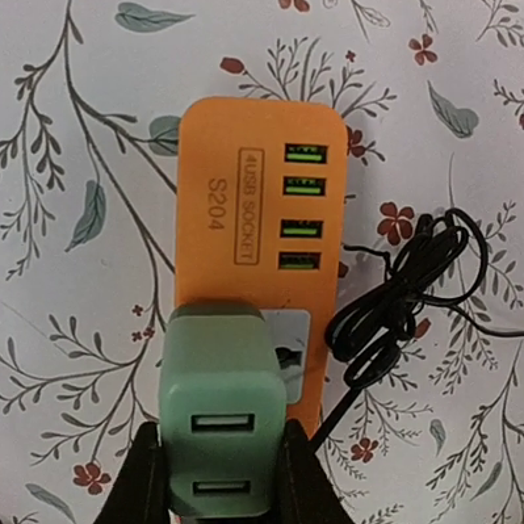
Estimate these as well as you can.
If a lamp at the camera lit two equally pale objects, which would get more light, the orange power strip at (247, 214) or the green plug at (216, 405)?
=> the green plug
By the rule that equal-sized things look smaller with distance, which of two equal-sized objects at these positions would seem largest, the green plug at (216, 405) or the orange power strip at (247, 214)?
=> the green plug
